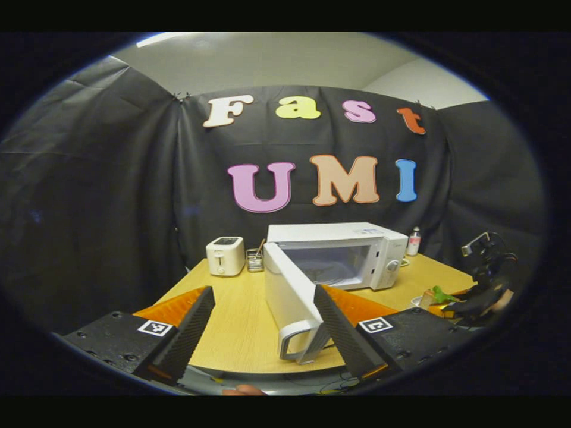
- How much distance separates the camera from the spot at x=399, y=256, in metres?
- That's 0.488 metres.
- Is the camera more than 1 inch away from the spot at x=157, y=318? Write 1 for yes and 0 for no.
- 1
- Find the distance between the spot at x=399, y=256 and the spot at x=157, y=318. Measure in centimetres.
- My estimate is 59.5 centimetres.
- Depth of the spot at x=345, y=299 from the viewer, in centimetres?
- Maybe 11.7 centimetres.
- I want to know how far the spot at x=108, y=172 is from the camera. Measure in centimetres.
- I'd say 46.0 centimetres.
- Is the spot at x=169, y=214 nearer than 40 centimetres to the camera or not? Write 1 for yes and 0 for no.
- 0
